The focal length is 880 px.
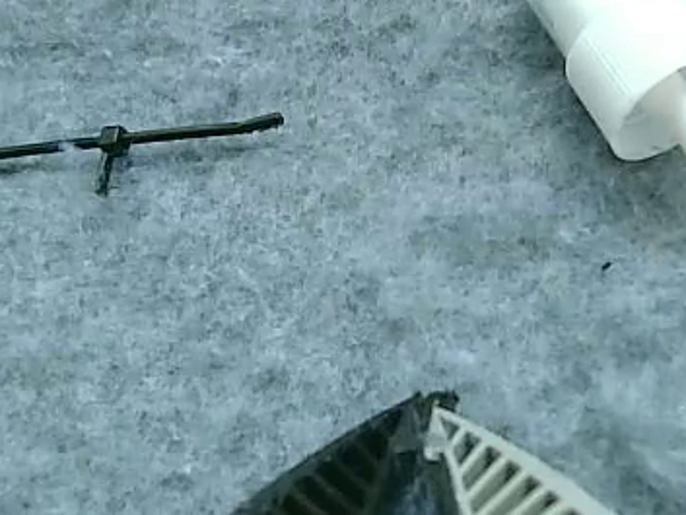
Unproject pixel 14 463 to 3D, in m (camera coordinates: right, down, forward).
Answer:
(-0.059, 0.037, 0.166)

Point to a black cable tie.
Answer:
(115, 140)

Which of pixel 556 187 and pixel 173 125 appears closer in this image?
pixel 556 187

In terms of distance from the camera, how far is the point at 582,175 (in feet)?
0.489

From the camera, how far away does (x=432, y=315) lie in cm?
14.9

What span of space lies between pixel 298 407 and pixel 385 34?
0.073 m

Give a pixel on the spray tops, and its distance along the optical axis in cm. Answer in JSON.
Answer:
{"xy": [642, 26], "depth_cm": 13.4}

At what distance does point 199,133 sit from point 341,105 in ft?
0.090

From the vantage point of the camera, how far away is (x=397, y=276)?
154 millimetres

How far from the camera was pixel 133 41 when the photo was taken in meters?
0.190

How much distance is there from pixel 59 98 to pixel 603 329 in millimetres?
121

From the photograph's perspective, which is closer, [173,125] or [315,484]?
[315,484]

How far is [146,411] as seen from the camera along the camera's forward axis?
0.161 m

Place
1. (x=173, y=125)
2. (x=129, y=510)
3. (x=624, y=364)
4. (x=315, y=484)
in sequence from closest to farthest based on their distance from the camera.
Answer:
1. (x=315, y=484)
2. (x=624, y=364)
3. (x=129, y=510)
4. (x=173, y=125)

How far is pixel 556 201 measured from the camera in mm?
149

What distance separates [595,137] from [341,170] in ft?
0.153

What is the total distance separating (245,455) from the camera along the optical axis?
15.2 cm

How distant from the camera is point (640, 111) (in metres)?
0.138

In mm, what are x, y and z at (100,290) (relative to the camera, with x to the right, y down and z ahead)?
(-45, 6, 173)
